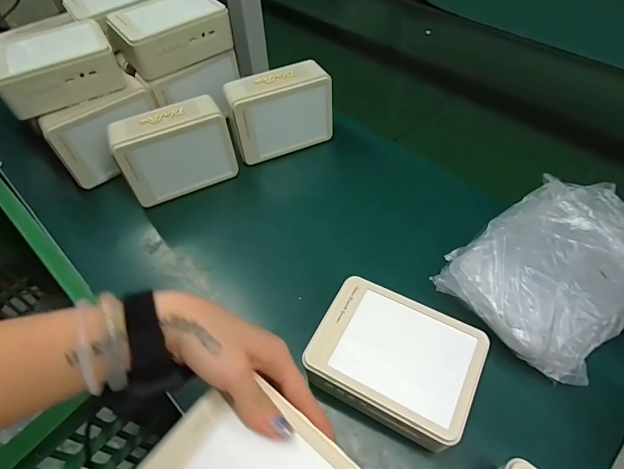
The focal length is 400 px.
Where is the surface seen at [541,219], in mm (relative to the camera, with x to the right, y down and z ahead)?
(229, -15, 399)

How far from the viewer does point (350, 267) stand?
26.62 inches

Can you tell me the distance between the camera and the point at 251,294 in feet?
2.247

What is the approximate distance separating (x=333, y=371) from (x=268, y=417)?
0.311 feet

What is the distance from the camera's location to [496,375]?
38.0 cm

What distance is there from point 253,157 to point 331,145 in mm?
121

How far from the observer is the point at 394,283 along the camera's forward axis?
0.684 m

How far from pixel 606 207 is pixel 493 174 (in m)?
0.246

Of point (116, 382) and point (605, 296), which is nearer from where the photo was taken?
point (116, 382)

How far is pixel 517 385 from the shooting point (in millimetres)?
373

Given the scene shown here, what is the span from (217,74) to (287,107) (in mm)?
140

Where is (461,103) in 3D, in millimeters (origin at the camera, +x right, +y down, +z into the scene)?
(241, -211, 643)

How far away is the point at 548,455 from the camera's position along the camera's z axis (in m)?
0.341

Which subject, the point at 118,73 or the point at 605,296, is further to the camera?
the point at 118,73

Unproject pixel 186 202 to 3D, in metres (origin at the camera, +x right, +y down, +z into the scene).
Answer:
(-0.178, -0.045, 0.558)

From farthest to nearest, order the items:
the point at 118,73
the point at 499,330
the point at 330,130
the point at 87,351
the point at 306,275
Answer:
1. the point at 306,275
2. the point at 330,130
3. the point at 118,73
4. the point at 499,330
5. the point at 87,351

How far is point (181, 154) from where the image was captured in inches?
21.80

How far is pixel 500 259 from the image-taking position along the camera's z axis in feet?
1.251

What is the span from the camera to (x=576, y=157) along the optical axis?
58.7 cm

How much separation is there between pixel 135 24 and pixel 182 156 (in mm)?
176

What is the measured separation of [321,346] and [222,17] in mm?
443

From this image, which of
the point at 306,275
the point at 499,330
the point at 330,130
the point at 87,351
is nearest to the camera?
the point at 87,351
